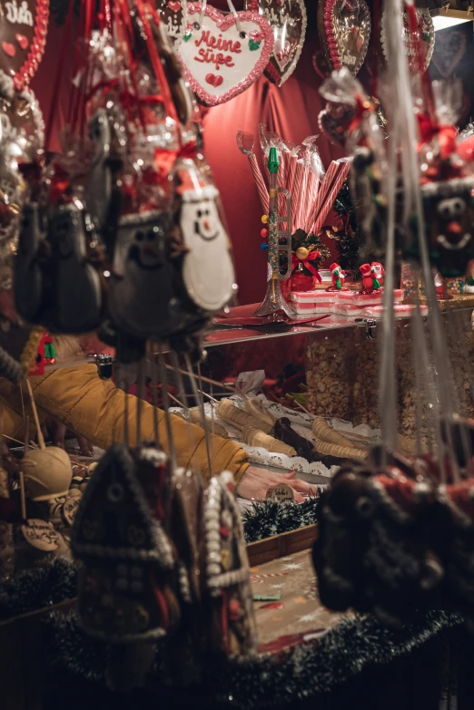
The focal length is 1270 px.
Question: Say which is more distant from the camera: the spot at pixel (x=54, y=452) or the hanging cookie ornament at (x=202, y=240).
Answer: the spot at pixel (x=54, y=452)

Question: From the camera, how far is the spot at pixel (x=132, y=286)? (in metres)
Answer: 1.24 m

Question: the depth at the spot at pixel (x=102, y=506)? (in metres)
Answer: 1.28 m

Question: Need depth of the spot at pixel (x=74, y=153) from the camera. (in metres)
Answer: 1.27 m

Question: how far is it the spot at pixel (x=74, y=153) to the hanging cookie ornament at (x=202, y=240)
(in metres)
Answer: 0.16 m

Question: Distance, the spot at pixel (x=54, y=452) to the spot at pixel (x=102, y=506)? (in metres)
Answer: 0.44 m

